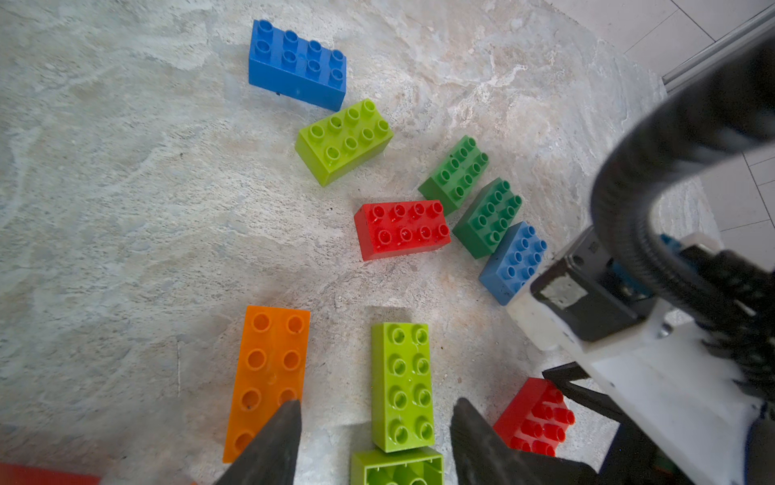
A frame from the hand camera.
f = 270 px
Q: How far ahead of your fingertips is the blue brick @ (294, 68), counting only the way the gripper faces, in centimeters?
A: 14.5 cm.
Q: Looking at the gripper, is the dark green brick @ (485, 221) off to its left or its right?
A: Right.
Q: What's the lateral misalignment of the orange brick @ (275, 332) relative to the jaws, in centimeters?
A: About 4.9 cm left.
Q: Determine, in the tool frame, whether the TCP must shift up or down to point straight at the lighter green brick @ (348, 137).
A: The gripper should go up.
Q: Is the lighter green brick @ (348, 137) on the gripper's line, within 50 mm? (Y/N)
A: N
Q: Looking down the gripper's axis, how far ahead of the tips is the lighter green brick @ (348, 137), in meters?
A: Still 0.124 m.
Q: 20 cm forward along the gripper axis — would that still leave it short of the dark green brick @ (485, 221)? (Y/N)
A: N
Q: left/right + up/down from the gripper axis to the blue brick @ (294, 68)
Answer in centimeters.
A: The gripper should go 5.3 cm left and 10.9 cm up.
